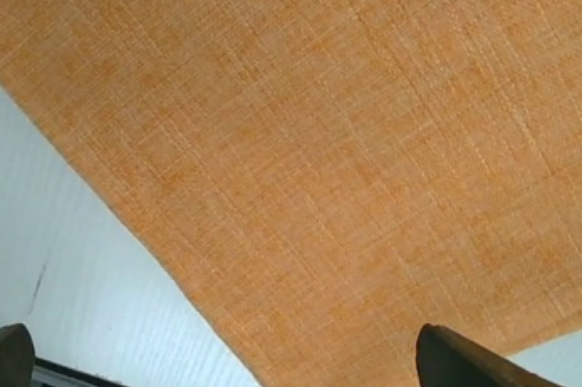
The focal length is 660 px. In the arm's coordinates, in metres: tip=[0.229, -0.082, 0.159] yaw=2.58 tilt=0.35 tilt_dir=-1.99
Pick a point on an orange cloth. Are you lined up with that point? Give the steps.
Orange cloth: at (383, 92)
Going straight down, the gripper lands at: (232, 132)
Offset right in the image ~ 0.059 m
Offset up in the image ~ 0.017 m
Image right, in the arm's axes = (cos(yaw), sin(yaw)) = (cos(2.58), sin(2.58)) = (-0.846, 0.533)
Image up, in the arm's axes = (-sin(yaw), cos(yaw)) = (-0.533, -0.846)
Move = offset right * image right + offset up * image up = 0.059 * (-0.846, 0.533) + 0.017 * (-0.533, -0.846) = (-0.059, 0.017) m
Goal = tip + move = (0.229, -0.082) + (-0.059, 0.017) = (0.170, -0.065) m
Length of the move = sqrt((-0.059)**2 + 0.017**2) = 0.061 m
Lined up (within 0.02 m)? 0.061 >= 0.02, so no
